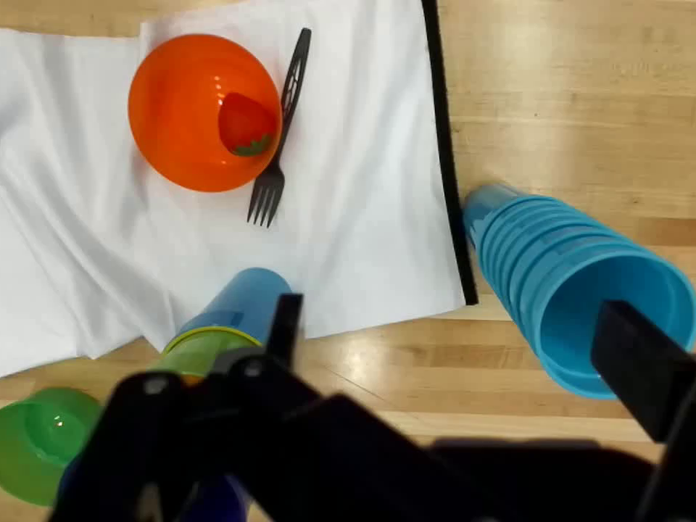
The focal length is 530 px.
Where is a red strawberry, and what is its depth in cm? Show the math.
Pixel: (242, 119)
Opposite edges: (218, 117), (272, 137)
Span in pixels = sqrt((272 - 218)^2 + (137 - 117)^2) = 58 px
Real span ≈ 4.5 cm
Distance from the camera = focal length * real span / span in pixels = 530 * 4.5 / 58 = 41.1 cm
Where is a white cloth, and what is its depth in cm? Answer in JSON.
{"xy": [369, 146], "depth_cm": 45.4}
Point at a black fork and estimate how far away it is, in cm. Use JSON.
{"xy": [269, 184], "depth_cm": 46.5}
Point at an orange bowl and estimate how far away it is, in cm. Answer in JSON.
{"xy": [180, 109], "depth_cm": 44.0}
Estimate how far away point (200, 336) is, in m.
0.35
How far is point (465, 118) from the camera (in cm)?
45.2
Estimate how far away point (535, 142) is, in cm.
45.7
